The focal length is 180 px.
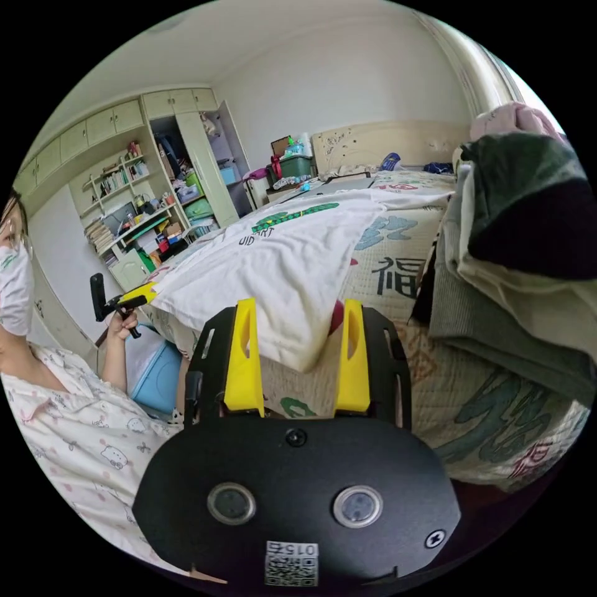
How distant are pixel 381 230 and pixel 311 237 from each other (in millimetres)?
162

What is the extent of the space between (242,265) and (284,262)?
10.9 centimetres

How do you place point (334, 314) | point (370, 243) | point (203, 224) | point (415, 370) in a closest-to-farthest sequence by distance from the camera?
1. point (415, 370)
2. point (334, 314)
3. point (370, 243)
4. point (203, 224)

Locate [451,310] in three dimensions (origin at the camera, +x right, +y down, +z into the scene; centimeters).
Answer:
(13.9, 0.5, 12.5)

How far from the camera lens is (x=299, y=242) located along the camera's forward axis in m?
0.372

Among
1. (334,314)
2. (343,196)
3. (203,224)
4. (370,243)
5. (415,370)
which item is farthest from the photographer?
(203,224)

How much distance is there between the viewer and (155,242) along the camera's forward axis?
2.109 m

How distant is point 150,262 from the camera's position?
2022 mm

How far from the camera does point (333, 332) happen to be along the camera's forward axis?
0.201 meters

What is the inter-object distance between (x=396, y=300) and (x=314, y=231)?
0.904 ft

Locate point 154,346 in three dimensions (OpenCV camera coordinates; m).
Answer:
(-0.745, 0.220, 0.718)

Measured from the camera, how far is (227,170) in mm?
2549

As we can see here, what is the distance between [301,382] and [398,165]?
99.39 inches

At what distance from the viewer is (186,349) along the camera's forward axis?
41.5 cm

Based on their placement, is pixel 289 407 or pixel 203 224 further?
pixel 203 224

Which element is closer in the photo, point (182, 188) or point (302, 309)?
point (302, 309)

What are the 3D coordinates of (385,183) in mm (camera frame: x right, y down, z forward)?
(537, -740, 865)

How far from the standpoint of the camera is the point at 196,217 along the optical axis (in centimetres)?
236.5

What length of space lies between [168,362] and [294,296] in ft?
2.870

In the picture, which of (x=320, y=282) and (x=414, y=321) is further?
(x=320, y=282)

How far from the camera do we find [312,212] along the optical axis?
0.540m

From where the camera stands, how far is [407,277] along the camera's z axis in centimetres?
22.7

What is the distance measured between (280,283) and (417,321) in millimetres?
198
